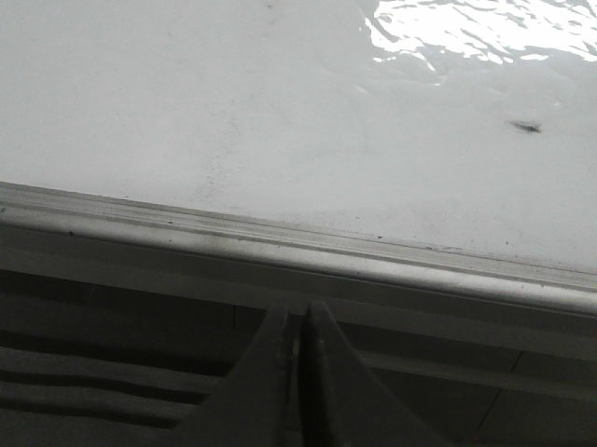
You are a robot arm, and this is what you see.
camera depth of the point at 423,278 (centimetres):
19.9
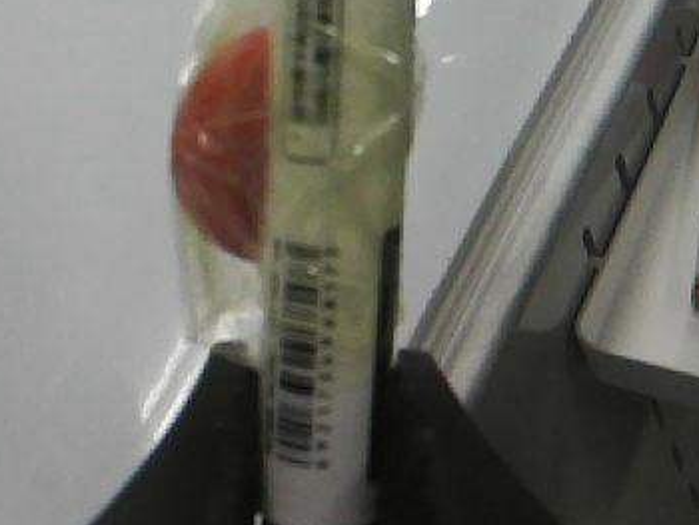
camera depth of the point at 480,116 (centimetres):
23.6
